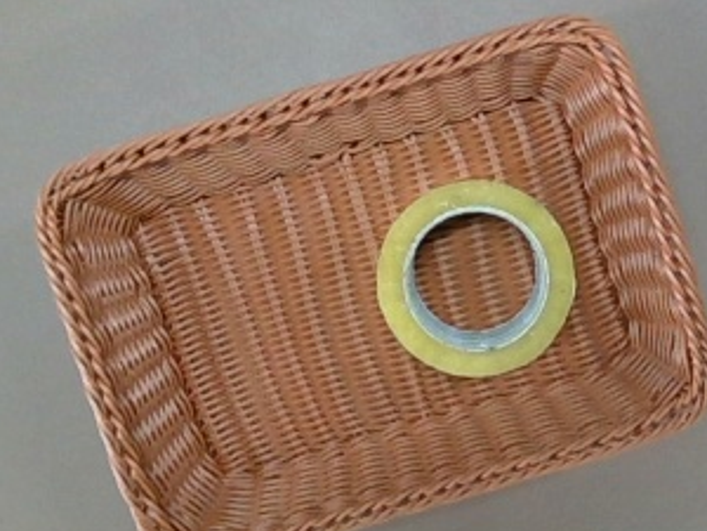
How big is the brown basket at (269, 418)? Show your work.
Physical size: about 33.9 cm
Opposite edges: (86, 382), (673, 207)
Size in pixels = sqrt((673 - 86)^2 + (382 - 207)^2) = 613 px
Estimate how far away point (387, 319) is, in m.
0.52
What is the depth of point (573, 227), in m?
0.56
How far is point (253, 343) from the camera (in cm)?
56.5
